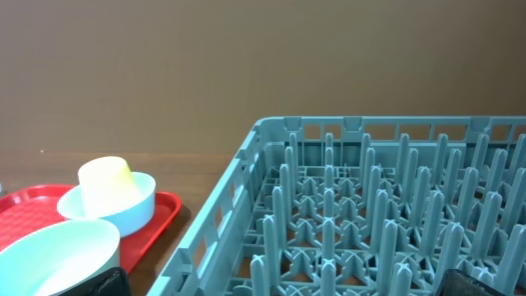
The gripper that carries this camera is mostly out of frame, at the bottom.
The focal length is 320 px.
Question: Sideways distance, fingertips to the pale green bowl @ (134, 201)?
Answer: 19.6 centimetres to the left

Question: What is the depth value of the pale green bowl @ (134, 201)?
Answer: 41.4 centimetres

